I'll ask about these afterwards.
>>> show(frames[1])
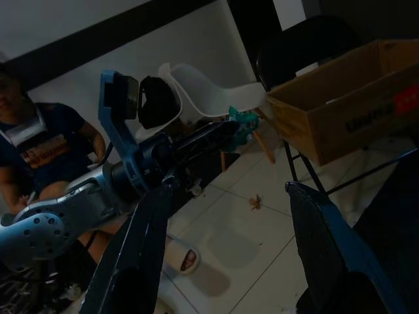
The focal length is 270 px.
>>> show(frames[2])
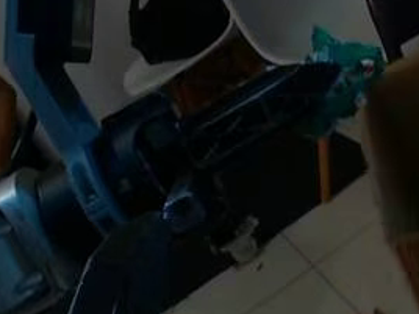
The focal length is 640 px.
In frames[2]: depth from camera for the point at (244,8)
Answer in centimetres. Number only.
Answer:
130.0
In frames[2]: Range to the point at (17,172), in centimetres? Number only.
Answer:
28.6
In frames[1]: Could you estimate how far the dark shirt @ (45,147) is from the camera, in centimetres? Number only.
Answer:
126.4
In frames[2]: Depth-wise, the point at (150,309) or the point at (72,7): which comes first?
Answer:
point at (150,309)
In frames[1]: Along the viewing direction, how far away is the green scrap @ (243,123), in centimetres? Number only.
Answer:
27.3
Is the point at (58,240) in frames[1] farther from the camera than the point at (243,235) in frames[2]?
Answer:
nope
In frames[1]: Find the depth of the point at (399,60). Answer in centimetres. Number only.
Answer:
85.3
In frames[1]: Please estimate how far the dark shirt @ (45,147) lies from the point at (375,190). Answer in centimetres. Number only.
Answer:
146.3
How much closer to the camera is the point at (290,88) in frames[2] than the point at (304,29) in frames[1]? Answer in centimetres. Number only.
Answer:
77.8
